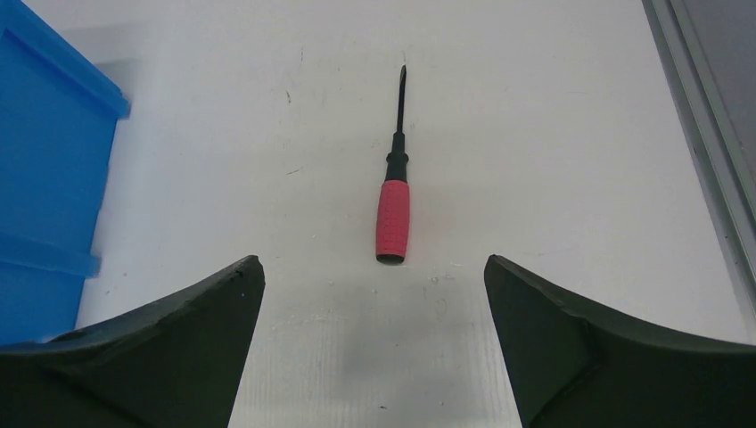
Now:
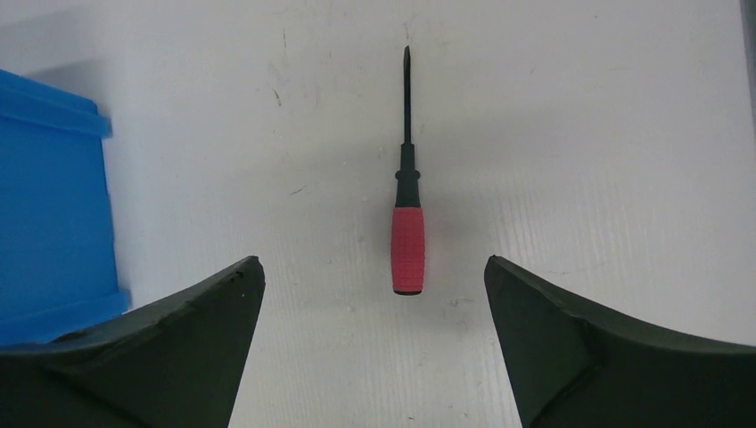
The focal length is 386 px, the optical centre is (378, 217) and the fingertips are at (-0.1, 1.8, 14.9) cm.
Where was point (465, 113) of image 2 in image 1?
[450, 118]
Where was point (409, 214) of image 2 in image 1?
[397, 185]
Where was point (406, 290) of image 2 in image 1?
[388, 253]
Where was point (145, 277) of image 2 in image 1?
[121, 246]
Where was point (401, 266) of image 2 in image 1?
[386, 230]
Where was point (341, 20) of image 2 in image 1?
[351, 45]
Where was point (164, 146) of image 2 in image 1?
[175, 130]
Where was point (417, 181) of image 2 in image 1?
[406, 165]
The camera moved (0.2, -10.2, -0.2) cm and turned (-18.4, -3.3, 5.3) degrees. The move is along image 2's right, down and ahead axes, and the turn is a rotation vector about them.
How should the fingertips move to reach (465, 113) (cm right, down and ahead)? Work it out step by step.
In image 1: (450, 118)
Lens distortion: small
Without the rotation = (450, 118) rotated by (18.4, 3.3, -5.3) degrees = (469, -43)
Parallax in y = -43 - 113 = -156 px
Pixels from centre = -43 - 217 = -260 px
Depth = (focal length × move down - pixels from centre × move ahead) / parallax = (386 × (-10.2) - (-260) × (-0.2)) / (-156) = (-3937.2 - 52) / (-156) = -3989.2 / (-156) = 25.6 cm
Right of the camera = (x - centre x) × depth / focal length = (465 - 378) × 25.6 / 386 = 5.8 cm
Down from the camera = (y - centre y) × depth / focal length = (113 - 217) × 25.6 / 386 = -6.9 cm
From the fingertips = (right, down, depth) - fingertips = (5.8, -6.9, 25.6) - (-0.1, 1.8, 14.9) = (5.9, -8.7, 10.7) cm
If I closed now, would that point be between the fingertips? no
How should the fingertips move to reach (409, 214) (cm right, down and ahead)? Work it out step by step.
In image 1: (397, 185)
Lens distortion: small
Without the rotation = (397, 185) rotated by (18.4, 3.3, -5.3) degrees = (413, 49)
Parallax in y = 49 - 214 = -165 px
Pixels from centre = 49 - 217 = -168 px
Depth = (focal length × move down - pixels from centre × move ahead) / parallax = (386 × (-10.2) - (-168) × (-0.2)) / (-165) = (-3937.2 - 33.6) / (-165) = -3970.8 / (-165) = 24.1 cm
Right of the camera = (x - centre x) × depth / focal length = (409 - 378) × 24.1 / 386 = 1.9 cm
Down from the camera = (y - centre y) × depth / focal length = (214 - 217) × 24.1 / 386 = -0.2 cm
From the fingertips = (right, down, depth) - fingertips = (1.9, -0.2, 24.1) - (-0.1, 1.8, 14.9) = (2.0, -2.0, 9.2) cm
If I closed now, would that point be between the fingertips? no
